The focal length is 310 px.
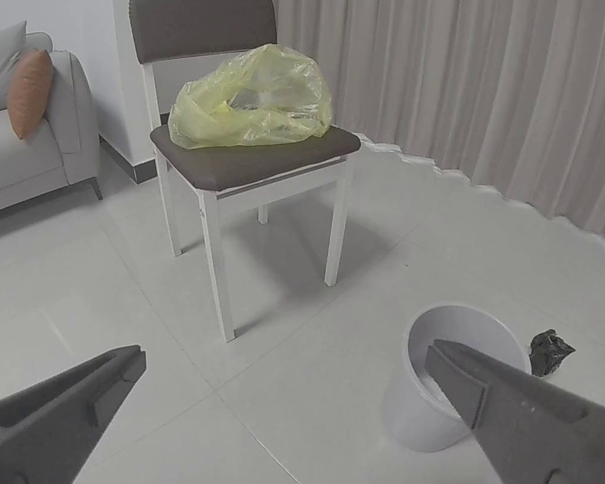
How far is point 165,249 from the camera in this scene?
0.973 metres

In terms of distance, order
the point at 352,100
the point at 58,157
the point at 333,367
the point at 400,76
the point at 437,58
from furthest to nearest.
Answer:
the point at 352,100 > the point at 400,76 > the point at 437,58 > the point at 58,157 > the point at 333,367

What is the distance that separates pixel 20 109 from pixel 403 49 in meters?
1.741

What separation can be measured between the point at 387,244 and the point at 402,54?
1081 millimetres

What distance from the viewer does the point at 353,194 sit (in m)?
1.329

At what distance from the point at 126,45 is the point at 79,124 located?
0.378m

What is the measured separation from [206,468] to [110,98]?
1.431m

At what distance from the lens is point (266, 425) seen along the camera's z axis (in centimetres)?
58.8

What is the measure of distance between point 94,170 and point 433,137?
1.667m

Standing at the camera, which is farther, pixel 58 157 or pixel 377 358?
pixel 58 157

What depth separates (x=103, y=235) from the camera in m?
0.997

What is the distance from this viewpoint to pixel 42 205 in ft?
3.595

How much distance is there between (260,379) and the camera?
2.198 ft

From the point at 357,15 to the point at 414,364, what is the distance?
171.5cm

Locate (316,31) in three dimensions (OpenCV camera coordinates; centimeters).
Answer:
(11.1, -131.3, 167.5)

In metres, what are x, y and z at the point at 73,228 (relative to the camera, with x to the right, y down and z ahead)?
(-0.871, -0.026, 1.002)

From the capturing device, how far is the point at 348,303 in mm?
860

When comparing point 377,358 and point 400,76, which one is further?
point 400,76

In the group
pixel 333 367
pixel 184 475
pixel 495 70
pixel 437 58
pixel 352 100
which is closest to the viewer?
pixel 184 475

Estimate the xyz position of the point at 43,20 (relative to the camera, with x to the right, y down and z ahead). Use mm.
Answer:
(-1437, -1190, 1078)

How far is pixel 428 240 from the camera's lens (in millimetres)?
1100

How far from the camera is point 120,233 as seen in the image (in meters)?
1.014

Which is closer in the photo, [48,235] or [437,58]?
[48,235]
